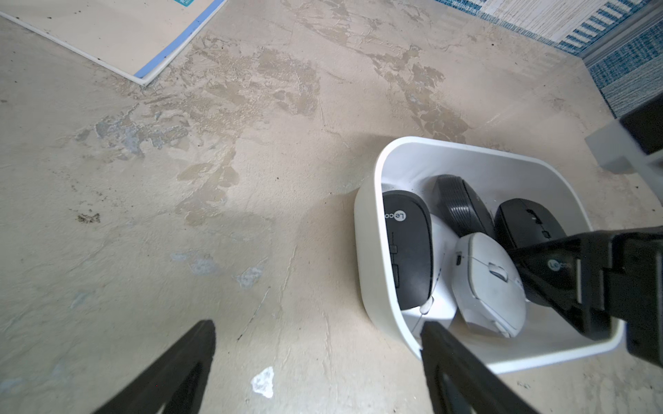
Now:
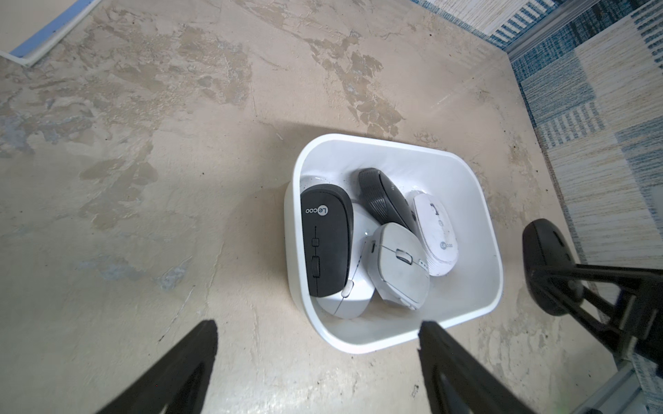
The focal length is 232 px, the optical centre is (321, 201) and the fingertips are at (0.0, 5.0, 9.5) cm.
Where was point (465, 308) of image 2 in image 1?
[565, 344]
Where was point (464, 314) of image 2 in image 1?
[563, 351]
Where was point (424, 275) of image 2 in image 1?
[521, 297]
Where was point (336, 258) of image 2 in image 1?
[416, 268]
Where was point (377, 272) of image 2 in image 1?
[467, 287]
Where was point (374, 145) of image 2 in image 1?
[454, 148]
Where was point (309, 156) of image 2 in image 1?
[388, 157]
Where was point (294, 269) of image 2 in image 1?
[376, 274]
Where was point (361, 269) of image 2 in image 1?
[441, 284]
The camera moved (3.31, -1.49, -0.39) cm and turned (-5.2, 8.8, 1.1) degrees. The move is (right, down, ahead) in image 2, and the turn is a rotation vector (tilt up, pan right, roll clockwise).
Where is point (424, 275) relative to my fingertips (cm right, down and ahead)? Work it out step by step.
In image 1: (521, 297)
Lens distortion: small
Without the rotation = (521, 297) rotated by (5.2, -8.8, -1.1) degrees = (462, 262)
Disparity in x = 462 - 424 = 38 px
Pixels from centre = 462 - 321 = 141 px
Depth = (focal length * move right - pixels from centre * move ahead) / disparity = (232 * 3.31 - 141 * (-0.39)) / 38 = (767.92 - (-54.99)) / 38 = 822.91 / 38 = 21.7 cm
Right of the camera: about 9.7 cm
Down from the camera: about 6.5 cm
From the fingertips = (right, down, depth) - fingertips = (9.7, 6.5, 21.7) - (0.0, 5.0, 9.5) = (9.7, 1.5, 12.2) cm
Between the fingers? no
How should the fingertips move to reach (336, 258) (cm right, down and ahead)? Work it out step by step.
In image 1: (416, 268)
Lens distortion: small
Without the rotation = (416, 268) rotated by (5.2, -8.8, -1.1) degrees = (376, 242)
Disparity in x = 376 - 336 = 40 px
Pixels from centre = 376 - 321 = 55 px
Depth = (focal length * move right - pixels from centre * move ahead) / disparity = (232 * 3.31 - 55 * (-0.39)) / 40 = (767.92 - (-21.45)) / 40 = 789.37 / 40 = 19.7 cm
Right of the camera: about 1.3 cm
Down from the camera: about 4.6 cm
From the fingertips = (right, down, depth) - fingertips = (1.3, 4.6, 19.7) - (0.0, 5.0, 9.5) = (1.3, -0.4, 10.2) cm
Between the fingers? no
